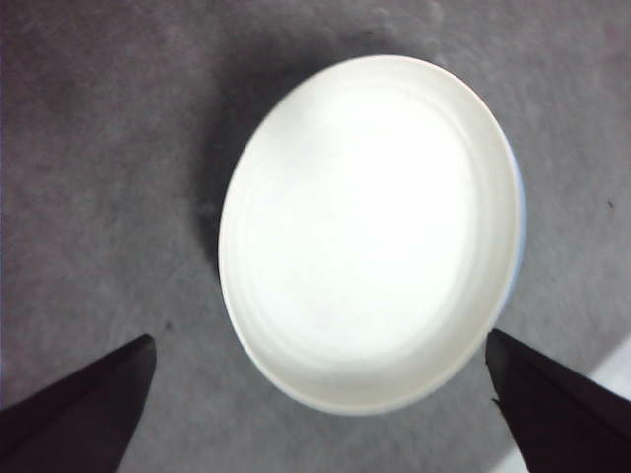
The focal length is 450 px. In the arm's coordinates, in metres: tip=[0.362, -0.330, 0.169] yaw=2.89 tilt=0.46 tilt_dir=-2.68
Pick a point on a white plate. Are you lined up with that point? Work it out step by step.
White plate: pixel (371, 236)
Going straight down, the gripper lands at: (241, 278)
Error right in the image ~ 0.084 m
Error up in the image ~ 0.020 m
Image right, in the arm's axes = (cos(yaw), sin(yaw)) = (cos(2.89), sin(2.89)) = (-0.969, 0.249)
Image up, in the arm's axes = (-sin(yaw), cos(yaw)) = (-0.249, -0.969)
Move = error right * image right + error up * image up = 0.084 * (-0.969, 0.249) + 0.020 * (-0.249, -0.969) = (-0.086, 0.002) m
Goal = tip + move = (0.362, -0.330) + (-0.086, 0.002) = (0.276, -0.328) m
Distance to move = sqrt((-0.086)**2 + 0.002**2) = 0.086 m
Lined up (within 0.02 m)? 0.086 >= 0.02, so no
